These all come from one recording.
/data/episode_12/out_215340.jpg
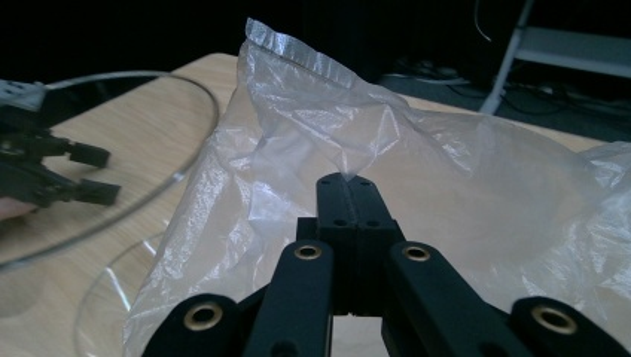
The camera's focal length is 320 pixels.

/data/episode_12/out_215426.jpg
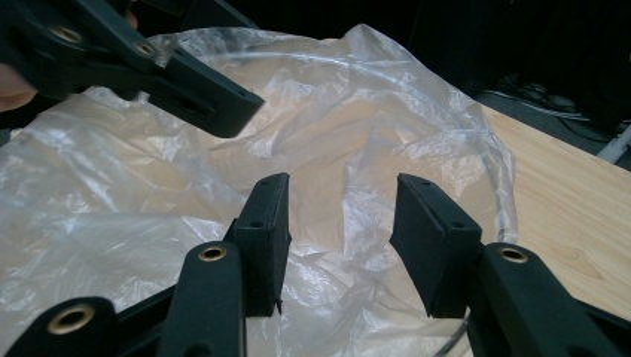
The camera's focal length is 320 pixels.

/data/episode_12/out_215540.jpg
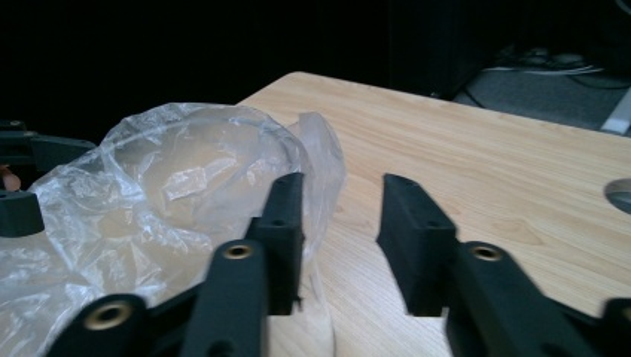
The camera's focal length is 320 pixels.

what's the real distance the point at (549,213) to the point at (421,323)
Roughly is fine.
The vector from the point at (549,213) to the point at (421,323) has a length of 15cm.
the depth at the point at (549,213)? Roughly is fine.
The depth at the point at (549,213) is 28cm.
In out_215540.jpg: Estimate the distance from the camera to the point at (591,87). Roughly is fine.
The point at (591,87) appears at a camera distance of 148cm.
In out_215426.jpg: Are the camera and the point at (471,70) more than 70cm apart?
Yes.
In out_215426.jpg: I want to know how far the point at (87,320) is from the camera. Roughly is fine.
Looking through the camera, the point at (87,320) is about 5cm away.
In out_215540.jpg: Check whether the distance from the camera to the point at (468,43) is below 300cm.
Yes.
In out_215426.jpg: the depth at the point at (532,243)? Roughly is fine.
Along the camera's viewing axis, the point at (532,243) is 28cm out.
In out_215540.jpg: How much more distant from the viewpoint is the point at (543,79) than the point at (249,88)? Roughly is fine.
The front-to-back separation from the point at (249,88) back to the point at (543,79) is 40cm.
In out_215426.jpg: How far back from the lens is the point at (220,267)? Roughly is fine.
The point at (220,267) is at a depth of 6cm.
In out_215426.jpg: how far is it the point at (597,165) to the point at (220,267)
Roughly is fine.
Going straight from the point at (597,165) to the point at (220,267) covers 45cm.
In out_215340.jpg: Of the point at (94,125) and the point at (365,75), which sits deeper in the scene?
Ranking the point at (94,125) and the point at (365,75) by depth, the farther comes out as the point at (365,75).
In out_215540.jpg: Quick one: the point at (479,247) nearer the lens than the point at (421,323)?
Yes.
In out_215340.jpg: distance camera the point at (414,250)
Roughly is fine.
The distance from the camera to the point at (414,250) is 7cm.
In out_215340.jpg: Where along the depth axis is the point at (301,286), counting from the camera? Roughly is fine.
The point at (301,286) appears at a camera distance of 6cm.
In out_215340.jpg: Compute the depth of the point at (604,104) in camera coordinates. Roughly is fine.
From the lens, the point at (604,104) is about 165cm away.
